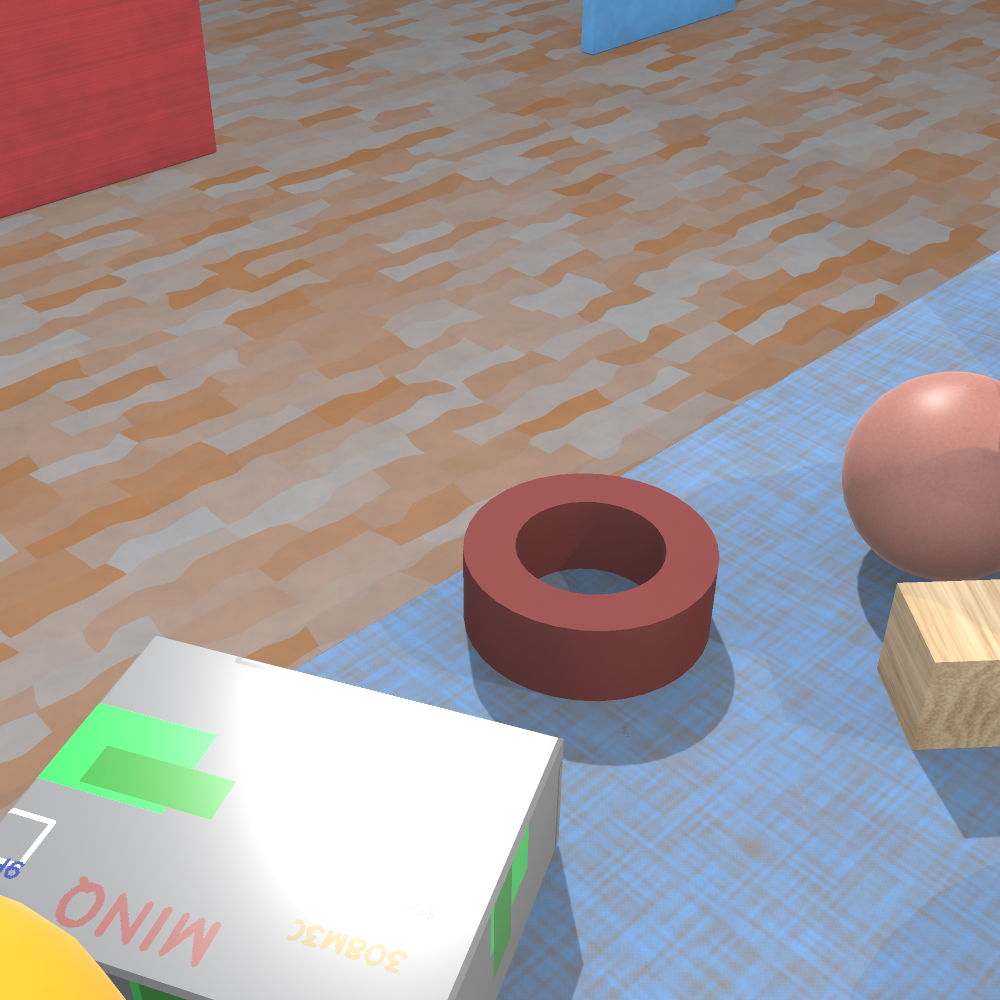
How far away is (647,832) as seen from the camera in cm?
24.5

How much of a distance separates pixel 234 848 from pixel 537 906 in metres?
0.056

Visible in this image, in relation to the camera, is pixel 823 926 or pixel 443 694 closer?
pixel 823 926

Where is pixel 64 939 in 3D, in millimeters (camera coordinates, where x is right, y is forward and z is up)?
(-53, 162, -53)

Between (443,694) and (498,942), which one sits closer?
(498,942)

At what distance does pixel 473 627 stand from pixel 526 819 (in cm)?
7.4

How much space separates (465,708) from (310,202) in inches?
90.68

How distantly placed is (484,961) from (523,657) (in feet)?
0.262

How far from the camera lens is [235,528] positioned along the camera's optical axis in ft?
5.451

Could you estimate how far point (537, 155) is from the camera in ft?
8.748

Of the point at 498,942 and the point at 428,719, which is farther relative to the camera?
the point at 428,719

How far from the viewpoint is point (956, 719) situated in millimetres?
258

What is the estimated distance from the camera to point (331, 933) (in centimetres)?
19.5

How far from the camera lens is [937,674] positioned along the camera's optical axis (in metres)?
0.251

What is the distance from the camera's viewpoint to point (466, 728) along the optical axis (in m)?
0.228

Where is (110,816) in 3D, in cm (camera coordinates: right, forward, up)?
(-6.2, 21.2, -5.0)

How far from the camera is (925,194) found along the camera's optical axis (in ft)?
8.287
